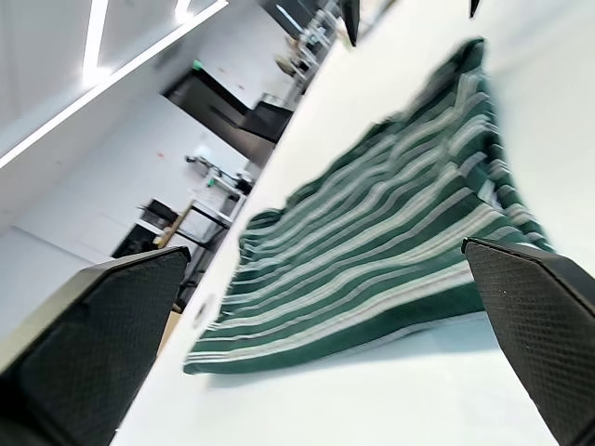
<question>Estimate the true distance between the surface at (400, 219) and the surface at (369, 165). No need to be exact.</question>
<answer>~13 centimetres</answer>
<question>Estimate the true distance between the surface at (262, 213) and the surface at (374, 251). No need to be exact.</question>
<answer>~33 centimetres</answer>
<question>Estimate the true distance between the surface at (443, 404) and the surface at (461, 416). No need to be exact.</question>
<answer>~1 centimetre</answer>
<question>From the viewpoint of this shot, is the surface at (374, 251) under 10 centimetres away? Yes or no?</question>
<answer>No</answer>
